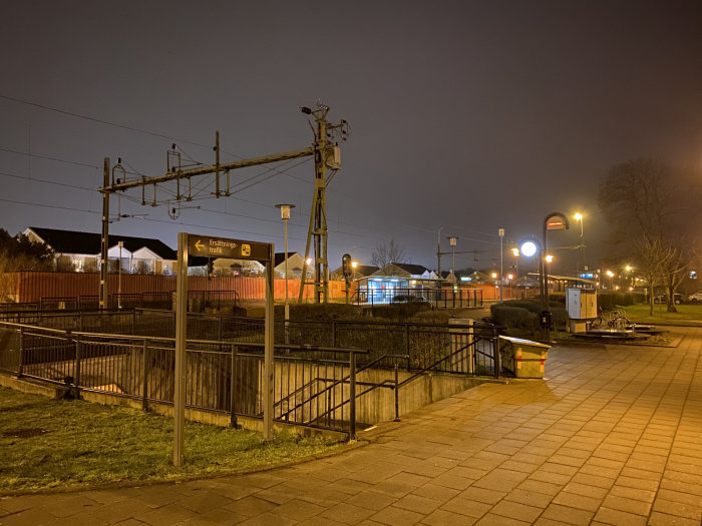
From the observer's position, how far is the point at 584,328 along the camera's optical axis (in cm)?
2041

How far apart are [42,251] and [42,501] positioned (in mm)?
43135

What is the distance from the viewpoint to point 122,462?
18.3ft

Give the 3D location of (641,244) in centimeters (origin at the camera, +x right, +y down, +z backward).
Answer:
(2172, -135, -3625)

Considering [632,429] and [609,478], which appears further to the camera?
[632,429]

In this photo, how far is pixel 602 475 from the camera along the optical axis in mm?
4773

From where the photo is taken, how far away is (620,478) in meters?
4.69

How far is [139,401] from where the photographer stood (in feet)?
27.7

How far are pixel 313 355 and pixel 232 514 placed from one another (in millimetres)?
9038

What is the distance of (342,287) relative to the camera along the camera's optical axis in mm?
47719

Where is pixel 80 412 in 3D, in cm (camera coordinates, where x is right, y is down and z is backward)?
(-447, 247, -802)

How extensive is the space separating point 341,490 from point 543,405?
15.7ft

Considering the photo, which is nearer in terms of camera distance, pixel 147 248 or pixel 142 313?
pixel 142 313

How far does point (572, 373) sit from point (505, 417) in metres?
4.99

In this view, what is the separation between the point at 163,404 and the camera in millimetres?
8102

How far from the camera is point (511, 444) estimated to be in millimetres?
5816

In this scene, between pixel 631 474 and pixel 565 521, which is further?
pixel 631 474

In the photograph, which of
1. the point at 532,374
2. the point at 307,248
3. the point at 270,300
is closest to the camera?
the point at 270,300

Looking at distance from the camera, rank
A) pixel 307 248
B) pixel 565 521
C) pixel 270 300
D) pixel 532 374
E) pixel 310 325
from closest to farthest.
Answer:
pixel 565 521 < pixel 270 300 < pixel 532 374 < pixel 310 325 < pixel 307 248

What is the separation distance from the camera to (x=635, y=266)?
39.0 m

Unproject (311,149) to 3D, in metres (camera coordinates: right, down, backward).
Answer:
(-1.91, -5.45, -23.31)

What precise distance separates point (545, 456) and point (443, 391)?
15.2 ft

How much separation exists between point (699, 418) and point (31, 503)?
8.35m
